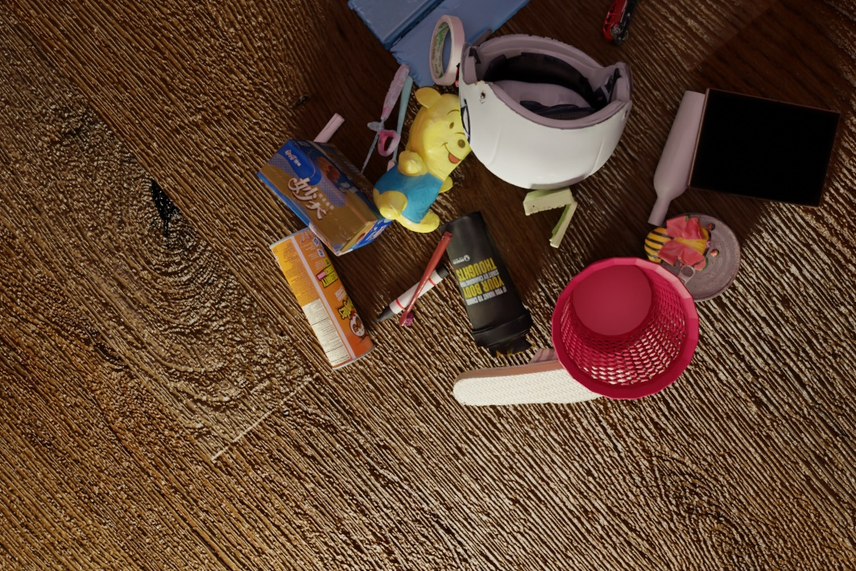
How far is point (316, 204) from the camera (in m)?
1.03
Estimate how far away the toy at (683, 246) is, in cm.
106.4
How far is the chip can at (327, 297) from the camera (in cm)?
115.7
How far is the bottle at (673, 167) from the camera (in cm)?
108.4
